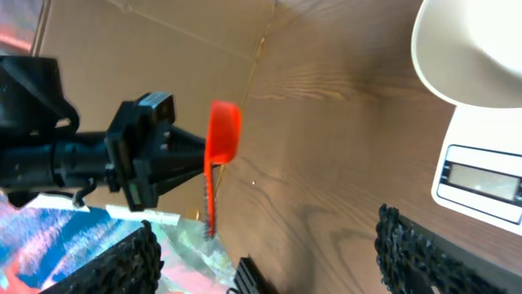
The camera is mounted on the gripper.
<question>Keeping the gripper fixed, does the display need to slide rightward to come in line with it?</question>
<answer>no</answer>
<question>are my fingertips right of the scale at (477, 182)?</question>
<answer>no</answer>
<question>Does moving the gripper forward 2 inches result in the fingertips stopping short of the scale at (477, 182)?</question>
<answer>yes</answer>
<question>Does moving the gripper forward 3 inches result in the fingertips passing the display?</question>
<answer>no</answer>
